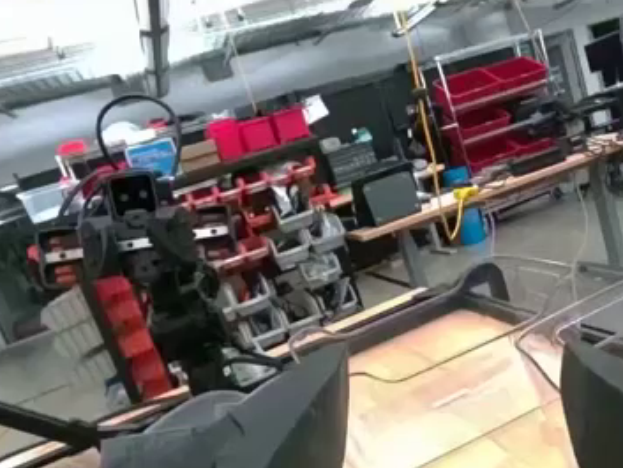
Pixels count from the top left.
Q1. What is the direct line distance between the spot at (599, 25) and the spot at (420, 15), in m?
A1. 1.69 m.

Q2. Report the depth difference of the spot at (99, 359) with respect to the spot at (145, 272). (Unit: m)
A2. 2.16 m.

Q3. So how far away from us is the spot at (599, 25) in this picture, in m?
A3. 5.08 m.

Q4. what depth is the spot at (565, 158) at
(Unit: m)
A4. 2.61 m.

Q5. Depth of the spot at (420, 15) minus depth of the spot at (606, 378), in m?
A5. 5.05 m.

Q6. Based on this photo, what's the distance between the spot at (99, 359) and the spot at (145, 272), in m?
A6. 2.37 m.

